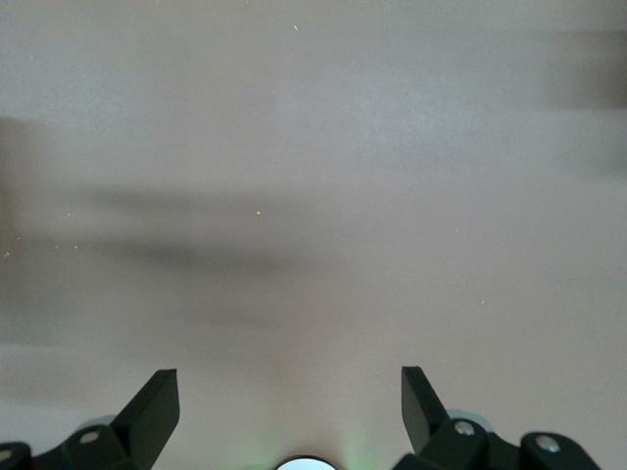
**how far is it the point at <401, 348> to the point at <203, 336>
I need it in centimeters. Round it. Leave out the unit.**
34

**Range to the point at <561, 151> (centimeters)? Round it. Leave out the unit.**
55

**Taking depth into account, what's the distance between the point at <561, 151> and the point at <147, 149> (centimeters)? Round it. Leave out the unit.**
62

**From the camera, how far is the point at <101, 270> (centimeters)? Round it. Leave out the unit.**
64

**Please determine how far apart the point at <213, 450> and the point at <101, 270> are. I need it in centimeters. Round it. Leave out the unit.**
39

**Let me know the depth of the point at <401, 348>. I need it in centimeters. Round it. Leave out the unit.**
64

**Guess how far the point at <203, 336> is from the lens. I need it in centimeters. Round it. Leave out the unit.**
66

